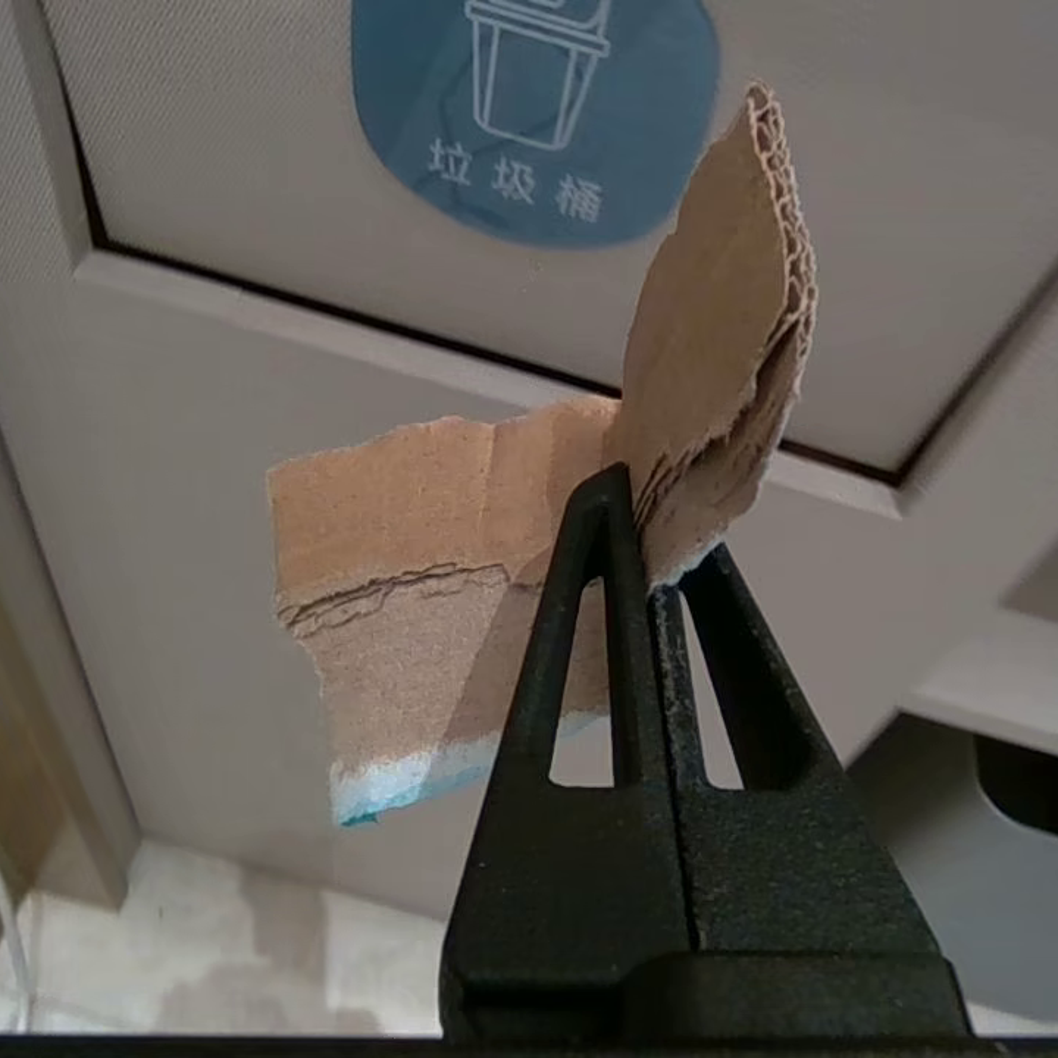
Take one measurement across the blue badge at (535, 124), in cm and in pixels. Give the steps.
True size ≈ 9.5 cm
Opposite edges: (362, 124), (707, 124)
Size in pixels = 707 - 362 = 345 px
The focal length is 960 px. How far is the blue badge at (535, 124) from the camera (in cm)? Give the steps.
Depth = focal length × true size / size in pixels = 960 × 9.5 / 345 = 26.4 cm
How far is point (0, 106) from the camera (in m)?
0.279
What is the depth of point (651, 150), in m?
0.252
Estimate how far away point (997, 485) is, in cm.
30.2
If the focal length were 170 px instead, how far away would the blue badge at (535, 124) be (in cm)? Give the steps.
Depth = focal length × true size / size in pixels = 170 × 9.5 / 345 = 4.7 cm
